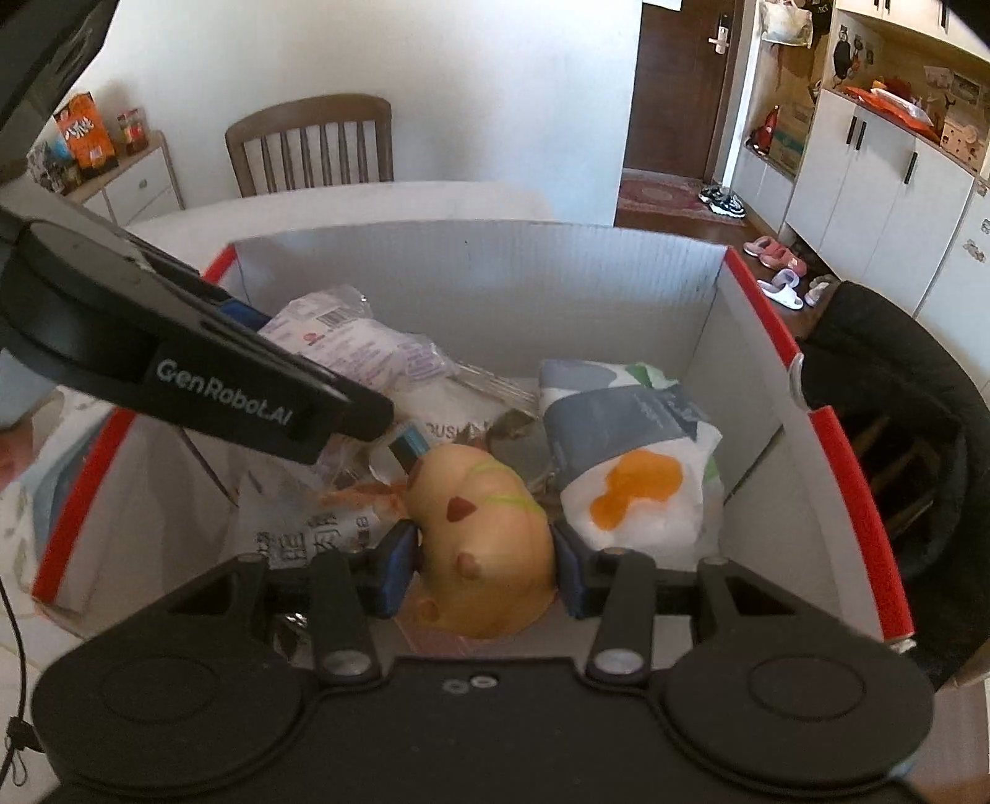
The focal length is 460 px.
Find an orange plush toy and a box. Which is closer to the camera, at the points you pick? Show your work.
Orange plush toy: at (486, 573), depth ≈ 11.3 cm
Box: at (513, 294), depth ≈ 24.3 cm
Comparison: 11.3 < 24.3
Answer: orange plush toy
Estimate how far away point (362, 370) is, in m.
0.16
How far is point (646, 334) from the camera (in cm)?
25.9
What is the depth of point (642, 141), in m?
2.33
